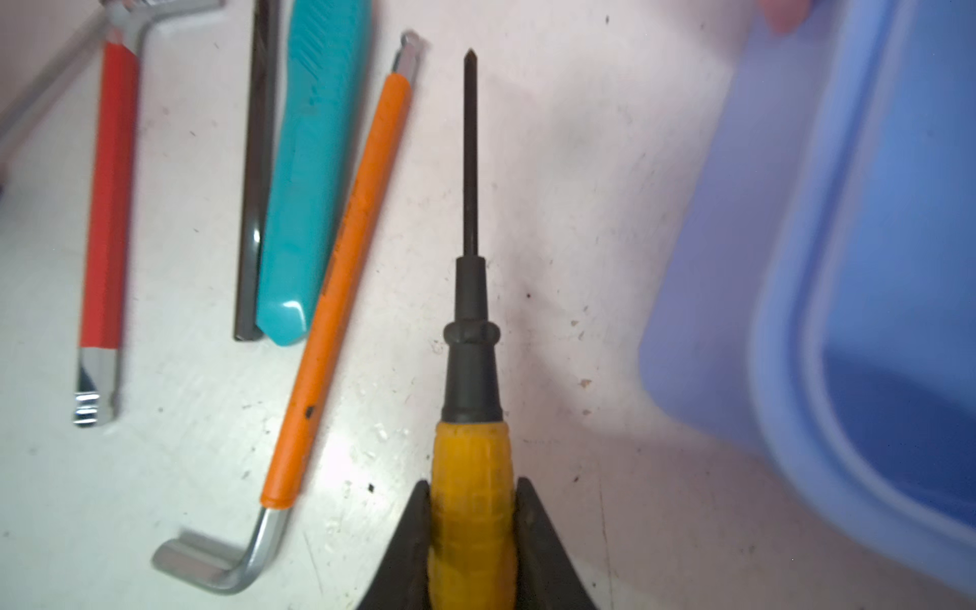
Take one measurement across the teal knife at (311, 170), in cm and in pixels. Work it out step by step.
True size: about 2.6 cm
Endpoints: (275, 166), (342, 175)
Size in the image = sqrt((342 - 275)^2 + (175 - 166)^2) = 68 px
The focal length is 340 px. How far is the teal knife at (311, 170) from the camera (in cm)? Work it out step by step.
Depth = focal length * true size / size in the image = 340 * 2.6 / 68 = 13.0 cm
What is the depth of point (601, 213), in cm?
13.2
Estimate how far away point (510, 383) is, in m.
0.12
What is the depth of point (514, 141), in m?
0.14
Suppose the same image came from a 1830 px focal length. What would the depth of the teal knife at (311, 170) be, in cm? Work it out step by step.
Depth = focal length * true size / size in the image = 1830 * 2.6 / 68 = 70.0 cm
